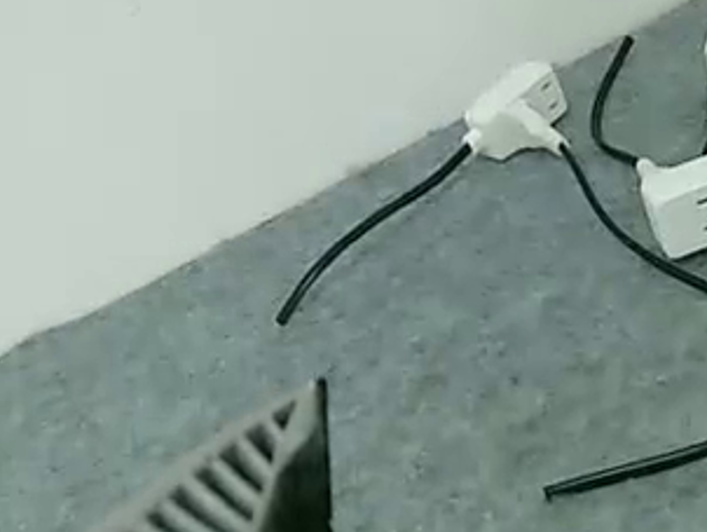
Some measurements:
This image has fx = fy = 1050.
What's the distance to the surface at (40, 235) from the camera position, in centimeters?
It's about 53 centimeters away.
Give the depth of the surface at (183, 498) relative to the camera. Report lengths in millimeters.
104 millimeters or so.
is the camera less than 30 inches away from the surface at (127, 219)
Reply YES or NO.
YES
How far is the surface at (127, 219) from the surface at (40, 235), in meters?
Just about 0.04 meters.
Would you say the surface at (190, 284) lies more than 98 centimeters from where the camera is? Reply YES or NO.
NO
